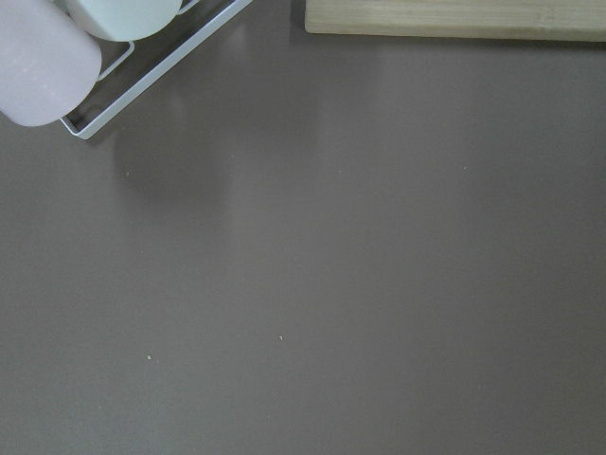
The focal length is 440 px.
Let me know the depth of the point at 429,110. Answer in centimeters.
35.8 centimeters.
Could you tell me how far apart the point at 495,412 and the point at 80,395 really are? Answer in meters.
0.340 meters.
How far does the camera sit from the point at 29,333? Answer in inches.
14.7 inches.
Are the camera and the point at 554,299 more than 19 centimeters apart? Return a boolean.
True
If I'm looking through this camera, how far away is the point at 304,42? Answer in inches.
14.4 inches.
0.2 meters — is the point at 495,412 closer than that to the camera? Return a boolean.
False
